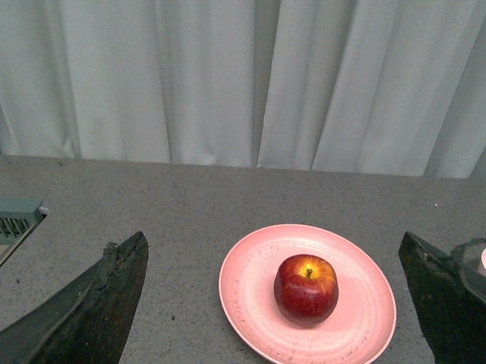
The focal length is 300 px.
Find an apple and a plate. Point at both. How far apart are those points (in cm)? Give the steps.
Apple: pixel (306, 288), depth ≈ 33.7 cm
Plate: pixel (364, 318), depth ≈ 38.4 cm
Difference in the image plane ≈ 10.1 cm
Depth difference = 38.4 − 33.7 = 4.7 cm
Total distance = √(difference in the image plane² + depth difference²) = √(10.1² + 4.7²) = 11.1 cm
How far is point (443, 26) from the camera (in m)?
0.543
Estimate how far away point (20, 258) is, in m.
0.450
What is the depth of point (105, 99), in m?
0.628
